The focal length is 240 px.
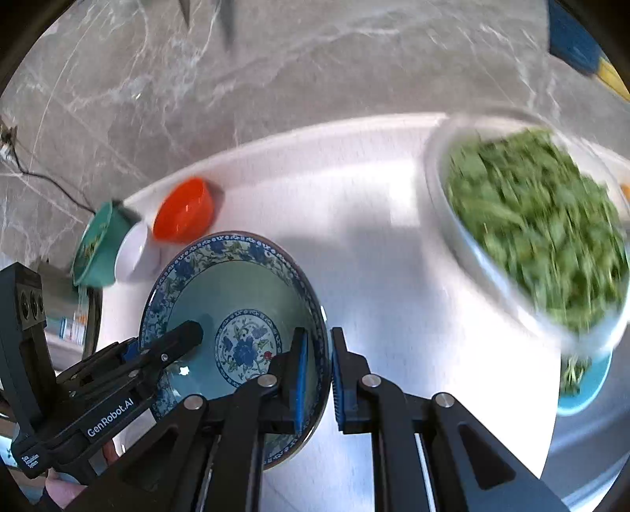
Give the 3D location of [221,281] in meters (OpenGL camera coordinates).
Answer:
(-0.067, -0.005, -0.161)

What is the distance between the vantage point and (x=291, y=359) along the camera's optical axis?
0.296 feet

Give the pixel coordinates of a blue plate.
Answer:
(582, 382)

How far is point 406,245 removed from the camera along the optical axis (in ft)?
0.75

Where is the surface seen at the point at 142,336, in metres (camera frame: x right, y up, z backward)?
(-0.131, -0.047, -0.143)

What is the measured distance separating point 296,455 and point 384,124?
0.37m

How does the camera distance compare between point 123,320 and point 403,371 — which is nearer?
point 403,371

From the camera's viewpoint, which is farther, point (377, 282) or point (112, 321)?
point (112, 321)

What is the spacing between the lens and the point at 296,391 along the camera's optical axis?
74mm

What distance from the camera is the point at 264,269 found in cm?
15.2

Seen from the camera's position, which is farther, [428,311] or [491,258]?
[428,311]

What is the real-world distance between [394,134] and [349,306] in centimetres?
21.4

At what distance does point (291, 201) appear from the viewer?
0.30 meters

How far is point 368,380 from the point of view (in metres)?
0.08

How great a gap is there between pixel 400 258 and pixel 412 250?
0.049 ft

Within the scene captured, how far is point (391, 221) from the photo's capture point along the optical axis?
24.3 centimetres

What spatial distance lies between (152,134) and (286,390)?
1.286 feet

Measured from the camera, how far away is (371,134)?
0.26 metres
